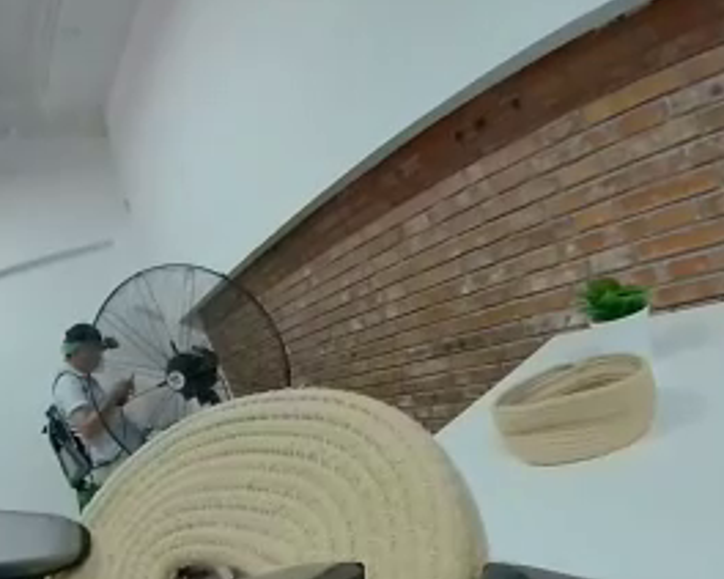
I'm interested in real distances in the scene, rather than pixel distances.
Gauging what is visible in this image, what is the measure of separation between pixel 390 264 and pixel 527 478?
42.77 inches

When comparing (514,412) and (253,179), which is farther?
(253,179)

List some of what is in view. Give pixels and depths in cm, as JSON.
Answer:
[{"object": "open woven box", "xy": [580, 410], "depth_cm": 42.4}]

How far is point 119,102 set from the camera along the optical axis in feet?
8.702

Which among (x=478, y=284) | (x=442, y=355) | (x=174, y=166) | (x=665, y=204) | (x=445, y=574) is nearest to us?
(x=445, y=574)

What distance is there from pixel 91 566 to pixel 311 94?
4.682ft

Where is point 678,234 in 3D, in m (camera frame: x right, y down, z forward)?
(0.709, -0.153, 0.797)

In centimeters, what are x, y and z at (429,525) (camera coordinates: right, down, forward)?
(1.8, 6.8, 10.6)

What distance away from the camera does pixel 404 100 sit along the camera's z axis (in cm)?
110.9

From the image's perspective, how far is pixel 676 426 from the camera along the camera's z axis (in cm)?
39.6

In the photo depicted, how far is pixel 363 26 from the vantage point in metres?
1.141

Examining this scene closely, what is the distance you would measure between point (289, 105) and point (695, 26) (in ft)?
3.975

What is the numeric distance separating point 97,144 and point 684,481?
376.0 centimetres

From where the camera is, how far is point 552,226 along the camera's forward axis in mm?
1022

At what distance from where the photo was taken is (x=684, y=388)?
1.552 feet

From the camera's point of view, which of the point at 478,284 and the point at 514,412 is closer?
the point at 514,412

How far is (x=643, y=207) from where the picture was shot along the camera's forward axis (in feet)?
2.775

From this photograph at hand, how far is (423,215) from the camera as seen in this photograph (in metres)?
1.320
